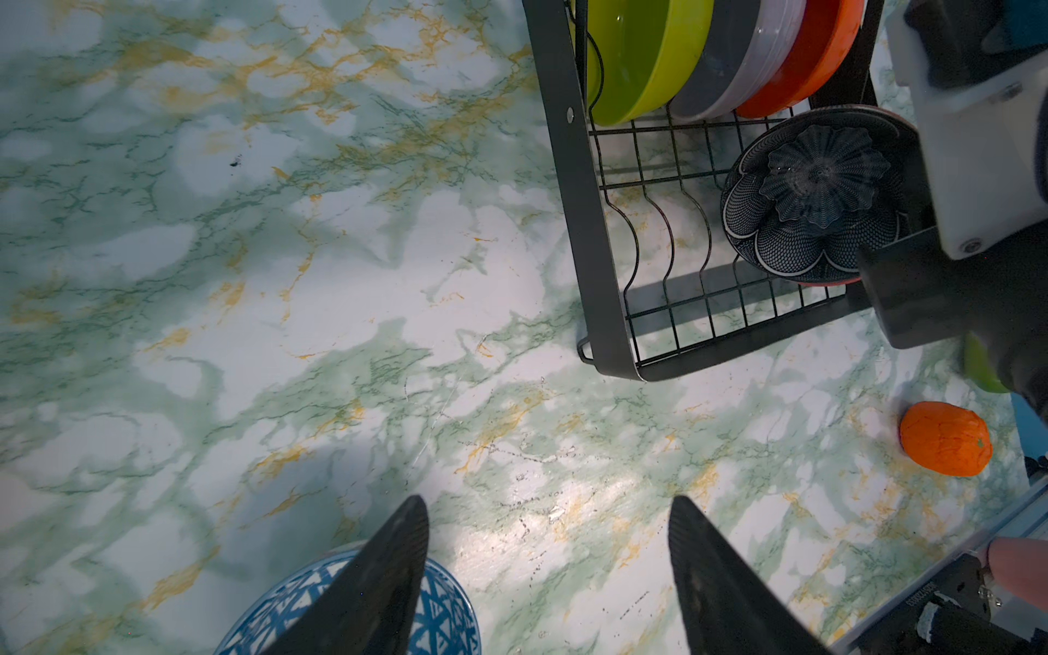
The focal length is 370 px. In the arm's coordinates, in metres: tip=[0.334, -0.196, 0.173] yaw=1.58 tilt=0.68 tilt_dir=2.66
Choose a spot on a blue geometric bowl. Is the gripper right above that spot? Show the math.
Blue geometric bowl: pixel (445, 631)
Going straight down, the gripper lands at: (454, 418)
Offset right in the image ≈ -0.009 m
Offset up in the image ≈ -0.091 m
Image right, in the arm's axes = (cos(yaw), sin(yaw)) = (cos(1.58), sin(1.58)) = (-0.009, 1.000)
Image up, in the arm's axes = (-sin(yaw), cos(yaw)) = (-1.000, -0.009)
Move = offset right * image right + offset up * image up = -0.009 * (-0.009, 1.000) + (-0.091) * (-1.000, -0.009) = (0.091, -0.008) m
Target = tip + move = (0.334, -0.196) + (0.091, -0.008) = (0.425, -0.204) m
Length of the move = sqrt(0.091^2 + (-0.008)^2) = 0.091 m
Lined up (within 0.02 m)? 0.091 >= 0.02, so no
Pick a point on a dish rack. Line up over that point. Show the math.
Dish rack: pixel (682, 308)
Going straight down, the gripper lands at: (454, 418)
Offset right in the image ≈ 0.187 m
Offset up in the image ≈ 0.075 m
Image right, in the arm's axes = (cos(yaw), sin(yaw)) = (cos(1.58), sin(1.58)) = (-0.009, 1.000)
Image up, in the arm's axes = (-sin(yaw), cos(yaw)) = (-1.000, -0.009)
Move = offset right * image right + offset up * image up = 0.187 * (-0.009, 1.000) + 0.075 * (-1.000, -0.009) = (-0.077, 0.186) m
Target = tip + move = (0.334, -0.196) + (-0.077, 0.186) = (0.257, -0.010) m
Length of the move = sqrt((-0.077)^2 + 0.186^2) = 0.201 m
Lined up to begin with (within 0.02 m)? 0.201 >= 0.02, so no
